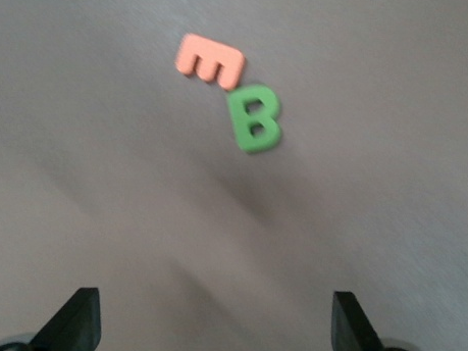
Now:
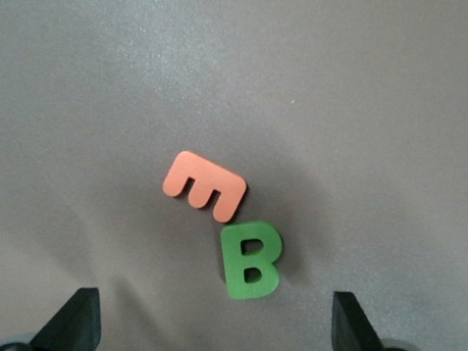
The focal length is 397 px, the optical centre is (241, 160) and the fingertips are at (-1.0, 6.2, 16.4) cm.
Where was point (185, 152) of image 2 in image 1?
[190, 34]
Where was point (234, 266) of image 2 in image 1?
[240, 125]
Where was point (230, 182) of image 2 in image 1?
[231, 55]
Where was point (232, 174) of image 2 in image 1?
[232, 49]
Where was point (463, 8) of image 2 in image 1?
out of view
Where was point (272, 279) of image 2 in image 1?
[274, 132]
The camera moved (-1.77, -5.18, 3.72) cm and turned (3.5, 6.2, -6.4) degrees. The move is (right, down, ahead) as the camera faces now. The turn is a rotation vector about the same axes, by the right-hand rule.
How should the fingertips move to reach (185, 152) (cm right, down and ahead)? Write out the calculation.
In image 1: (190, 34)
Lens distortion: small
With the camera's turn undone = (190, 34) rotated by (-3.5, -6.2, 6.4) degrees = (160, 51)
Parallax in y = 51 − 152 = -101 px
Pixels from centre = 51 − 160 = -109 px
Depth = (focal length × move down − pixels from centre × move ahead) / parallax = (397 × (-5.18) − (-109) × 3.72) / (-101) = (-2056.46 − (-405.48)) / (-101) = -1650.98 / (-101) = 16.3 cm
Right of the camera = (x − centre x) × depth / focal length = (185 − 241) × 16.3 / 397 = -2.3 cm
Down from the camera = (y − centre y) × depth / focal length = (152 − 160) × 16.3 / 397 = -0.3 cm
Offset = (right, down, depth) − fingertips = (-2.3, -0.3, 16.3) − (-1.0, 6.2, 16.4) = (-1.3, -6.5, -0.1) cm
Is that point where the fingertips would close? no
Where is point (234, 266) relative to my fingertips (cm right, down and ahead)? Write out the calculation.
In image 1: (240, 125)
Lens distortion: small
With the camera's turn undone = (240, 125) rotated by (-3.5, -6.2, 6.4) degrees = (200, 147)
Parallax in y = 147 − 266 = -119 px
Pixels from centre = 147 − 160 = -13 px
Depth = (focal length × move down − pixels from centre × move ahead) / parallax = (397 × (-5.18) − (-13) × 3.72) / (-119) = (-2056.46 − (-48.36)) / (-119) = -2008.1 / (-119) = 16.9 cm
Right of the camera = (x − centre x) × depth / focal length = (234 − 241) × 16.9 / 397 = -0.3 cm
Down from the camera = (y − centre y) × depth / focal length = (266 − 160) × 16.9 / 397 = 4.5 cm
Offset = (right, down, depth) − fingertips = (-0.3, 4.5, 16.9) − (-1.0, 6.2, 16.4) = (0.7, -1.7, 0.5) cm
Is that point where the fingertips would close? maybe
